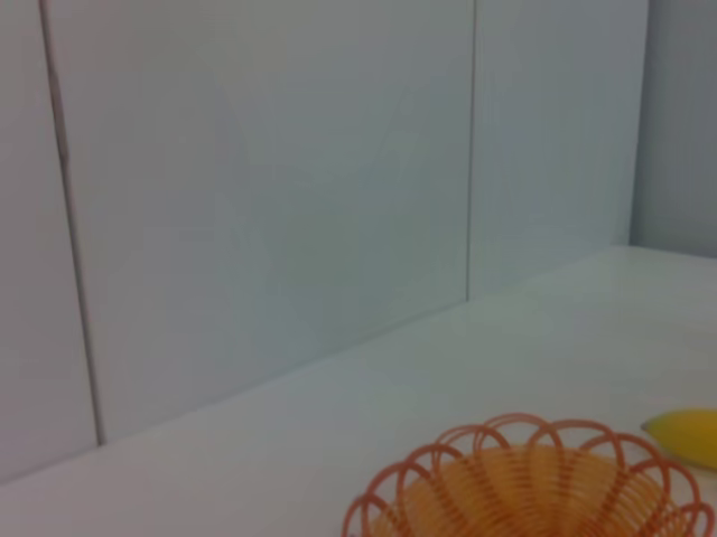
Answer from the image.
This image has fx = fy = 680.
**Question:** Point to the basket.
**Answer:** (537, 480)

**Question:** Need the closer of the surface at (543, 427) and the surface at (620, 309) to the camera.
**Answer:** surface at (543, 427)

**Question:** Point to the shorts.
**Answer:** Not visible

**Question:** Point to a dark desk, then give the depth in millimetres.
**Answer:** Not in this picture

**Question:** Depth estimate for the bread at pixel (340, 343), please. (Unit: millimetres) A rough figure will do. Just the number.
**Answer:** Bread not found

